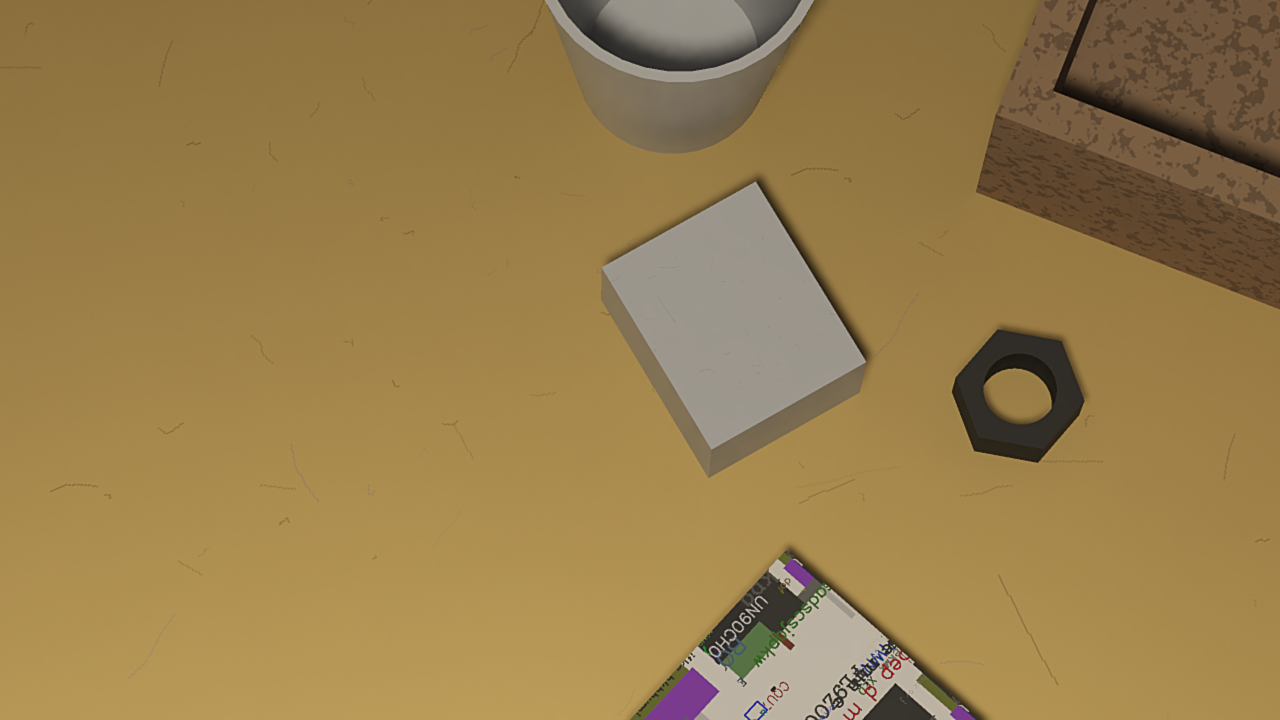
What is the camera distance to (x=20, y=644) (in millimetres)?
1486

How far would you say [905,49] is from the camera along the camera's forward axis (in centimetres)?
153.4

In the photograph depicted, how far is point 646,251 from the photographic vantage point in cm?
148.2

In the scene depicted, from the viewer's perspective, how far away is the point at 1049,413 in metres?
1.49

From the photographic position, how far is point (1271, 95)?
1.53 meters

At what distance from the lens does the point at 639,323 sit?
1476mm

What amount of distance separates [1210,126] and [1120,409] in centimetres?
8.8

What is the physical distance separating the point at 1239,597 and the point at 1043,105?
15.5 cm

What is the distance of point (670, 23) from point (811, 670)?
200 millimetres

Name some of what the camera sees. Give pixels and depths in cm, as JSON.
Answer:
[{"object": "block", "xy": [732, 329], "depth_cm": 147.6}]

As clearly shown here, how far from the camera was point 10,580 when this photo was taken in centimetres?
149.0

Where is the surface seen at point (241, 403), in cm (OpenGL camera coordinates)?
(-11.4, -1.2, -150.4)

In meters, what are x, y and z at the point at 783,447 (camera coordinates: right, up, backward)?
(0.041, -0.025, -1.503)

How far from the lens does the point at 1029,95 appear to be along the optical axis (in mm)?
1452

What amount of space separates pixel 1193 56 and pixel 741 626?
8.64 inches
